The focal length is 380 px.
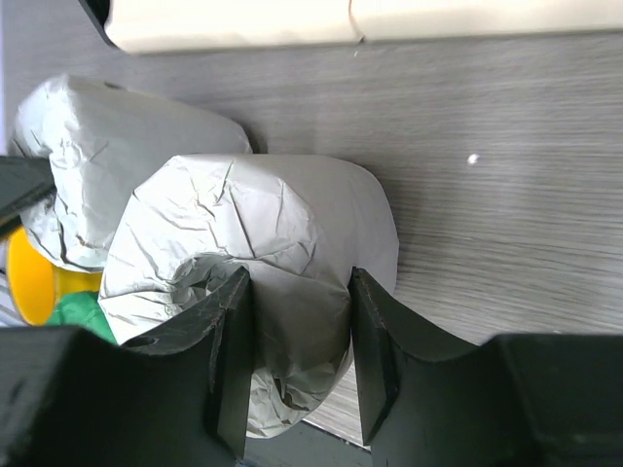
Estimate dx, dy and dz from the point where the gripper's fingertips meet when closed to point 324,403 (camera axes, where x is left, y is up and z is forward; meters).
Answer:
(-0.011, -0.099, 0.112)

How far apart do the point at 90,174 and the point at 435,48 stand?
0.186m

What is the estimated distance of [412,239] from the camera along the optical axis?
22.1 cm

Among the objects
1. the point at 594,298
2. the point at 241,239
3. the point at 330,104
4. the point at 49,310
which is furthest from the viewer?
the point at 49,310

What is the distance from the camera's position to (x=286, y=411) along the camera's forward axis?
0.126 meters

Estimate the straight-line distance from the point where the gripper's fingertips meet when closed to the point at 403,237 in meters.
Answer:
0.093

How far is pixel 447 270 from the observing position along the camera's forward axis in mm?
211

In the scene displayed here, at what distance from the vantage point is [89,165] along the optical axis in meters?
0.171

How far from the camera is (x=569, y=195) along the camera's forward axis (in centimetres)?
17.9

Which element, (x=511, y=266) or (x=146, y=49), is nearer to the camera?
(x=511, y=266)

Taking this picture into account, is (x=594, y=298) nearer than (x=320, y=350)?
No

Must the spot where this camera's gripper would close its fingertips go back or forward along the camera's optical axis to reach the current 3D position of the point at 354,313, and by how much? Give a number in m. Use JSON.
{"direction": "back", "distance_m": 0.022}

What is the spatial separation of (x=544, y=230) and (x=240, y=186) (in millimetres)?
152

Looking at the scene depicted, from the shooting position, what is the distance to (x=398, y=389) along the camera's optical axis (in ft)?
0.214

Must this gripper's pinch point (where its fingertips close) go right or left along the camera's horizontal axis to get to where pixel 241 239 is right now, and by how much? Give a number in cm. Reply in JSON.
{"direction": "left", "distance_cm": 1.9}

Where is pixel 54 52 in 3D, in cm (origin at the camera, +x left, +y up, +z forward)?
(28.4, 19.9, 41.4)

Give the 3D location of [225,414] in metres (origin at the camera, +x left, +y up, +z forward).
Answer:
(0.019, -0.039, 0.081)

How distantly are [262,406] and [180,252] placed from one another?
0.191ft

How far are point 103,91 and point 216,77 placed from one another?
4.74 inches

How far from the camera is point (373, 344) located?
89 mm

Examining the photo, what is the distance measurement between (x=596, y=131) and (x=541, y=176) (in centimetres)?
2.8

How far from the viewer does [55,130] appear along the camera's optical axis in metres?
0.172

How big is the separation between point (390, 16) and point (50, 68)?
40.9 centimetres

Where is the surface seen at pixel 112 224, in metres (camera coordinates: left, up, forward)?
(0.099, 0.004, 0.188)

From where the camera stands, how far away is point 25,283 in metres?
0.314

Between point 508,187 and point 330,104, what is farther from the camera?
point 330,104

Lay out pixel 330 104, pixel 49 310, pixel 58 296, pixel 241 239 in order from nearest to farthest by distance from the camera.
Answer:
pixel 241 239, pixel 330 104, pixel 58 296, pixel 49 310
